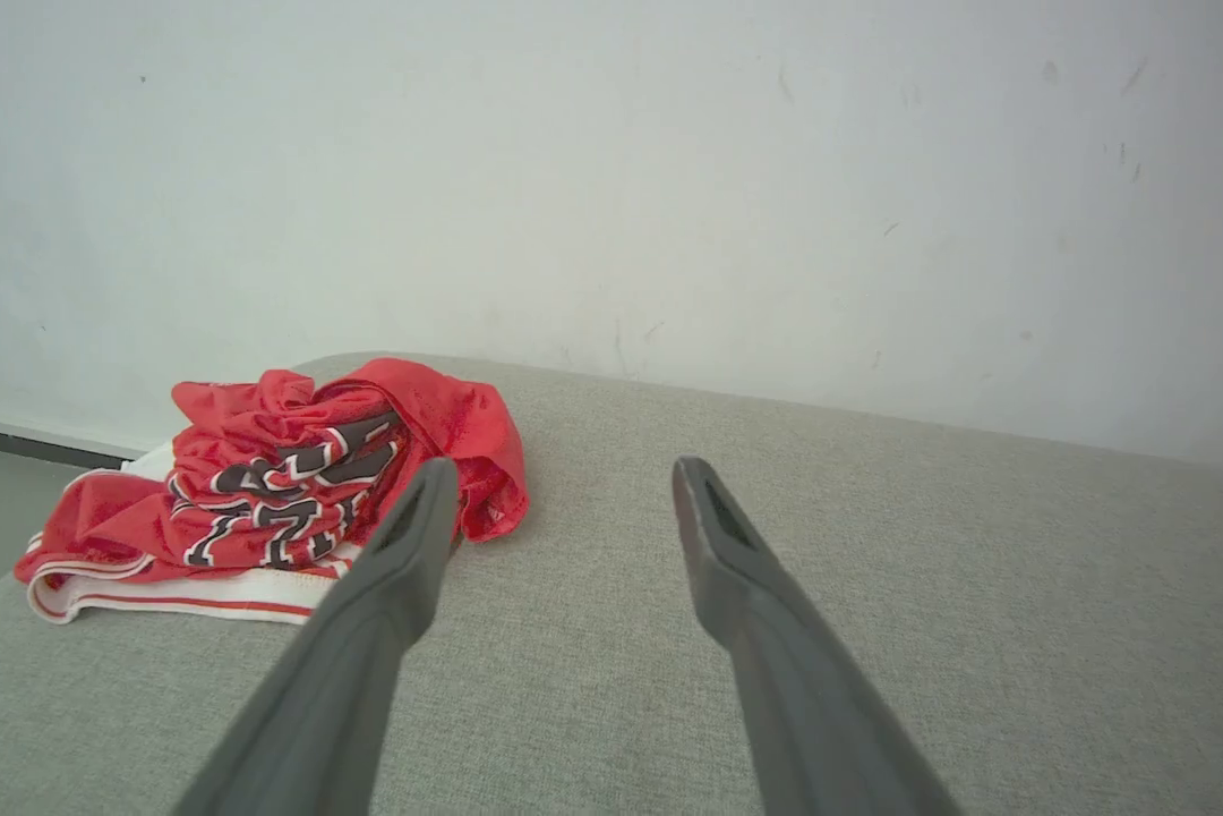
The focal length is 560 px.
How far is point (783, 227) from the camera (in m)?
0.52
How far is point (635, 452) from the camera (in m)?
0.36
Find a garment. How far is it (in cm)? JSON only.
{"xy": [281, 482], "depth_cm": 25.4}
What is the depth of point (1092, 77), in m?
0.41
